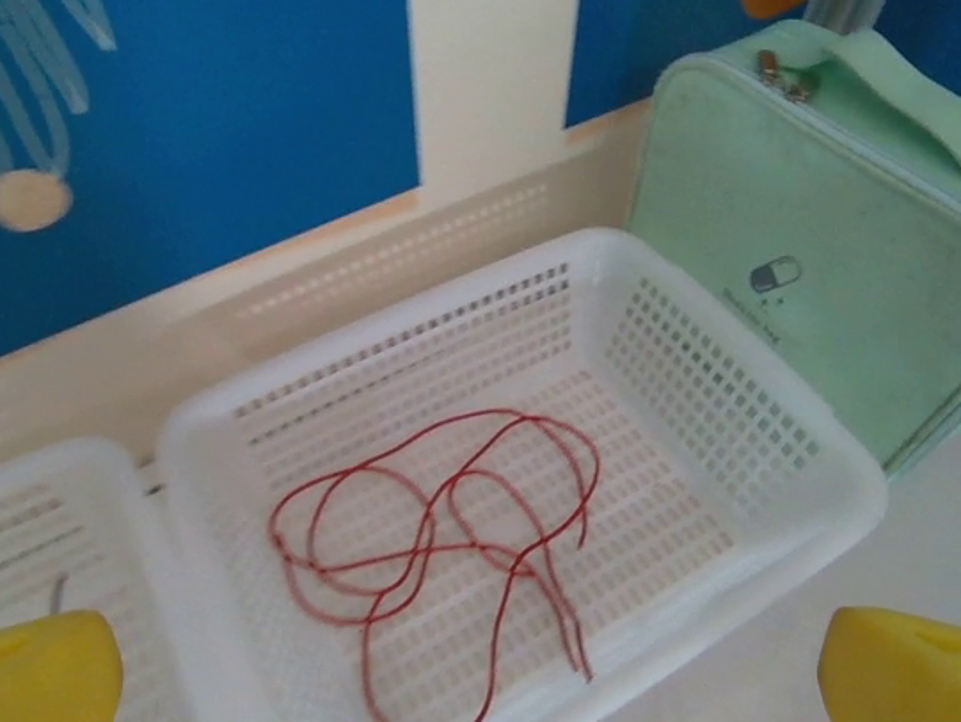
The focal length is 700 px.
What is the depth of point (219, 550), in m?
0.373
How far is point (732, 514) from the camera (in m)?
0.464
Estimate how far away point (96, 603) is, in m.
0.441
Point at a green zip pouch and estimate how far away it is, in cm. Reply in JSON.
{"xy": [839, 196], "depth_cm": 36.7}
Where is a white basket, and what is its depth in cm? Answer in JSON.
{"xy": [736, 486], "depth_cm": 46.1}
